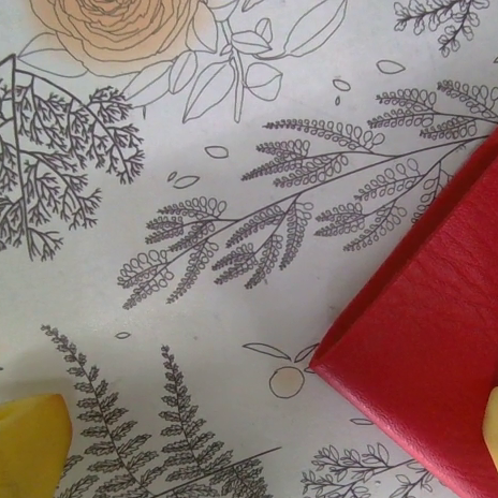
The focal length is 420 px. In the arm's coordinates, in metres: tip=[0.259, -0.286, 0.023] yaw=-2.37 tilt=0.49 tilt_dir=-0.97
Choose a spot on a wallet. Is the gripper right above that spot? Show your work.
Wallet: at (487, 299)
Where the gripper would land: (273, 400)
Offset right in the image ≈ 0.046 m
Offset up in the image ≈ 0.024 m
Image right, in the arm's axes = (cos(yaw), sin(yaw)) = (cos(-2.37), sin(-2.37)) = (-0.717, -0.697)
Image up, in the arm's axes = (-sin(yaw), cos(yaw)) = (0.697, -0.717)
Move = offset right * image right + offset up * image up = 0.046 * (-0.717, -0.697) + 0.024 * (0.697, -0.717) = (-0.016, -0.049) m
Target = tip + move = (0.259, -0.286) + (-0.016, -0.049) = (0.243, -0.335) m
Length of the move = sqrt((-0.016)^2 + (-0.049)^2) = 0.052 m
Lined up (within 0.02 m)? 0.052 >= 0.02, so no
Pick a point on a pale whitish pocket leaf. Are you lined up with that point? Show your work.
Pale whitish pocket leaf: at (214, 83)
Where the gripper would land: (273, 400)
Offset right in the image ≈ -0.013 m
Offset up in the image ≈ 0.077 m
Image right, in the arm's axes = (cos(yaw), sin(yaw)) = (cos(-2.37), sin(-2.37)) = (-0.717, -0.697)
Image up, in the arm's axes = (-sin(yaw), cos(yaw)) = (0.697, -0.717)
Move = offset right * image right + offset up * image up = -0.013 * (-0.717, -0.697) + 0.077 * (0.697, -0.717) = (0.063, -0.046) m
Target = tip + move = (0.259, -0.286) + (0.063, -0.046) = (0.322, -0.332) m
Length of the move = sqrt(0.063^2 + (-0.046)^2) = 0.078 m
Lined up (within 0.02 m)? 0.078 >= 0.02, so no
